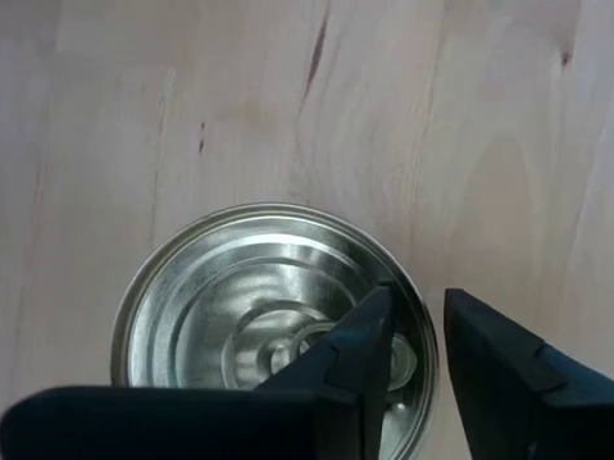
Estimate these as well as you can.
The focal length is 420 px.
State the distance between the gripper fingertips and the shiny-topped tin seen at <272, 326>. Give it in centimeters. 3.4 centimetres away.
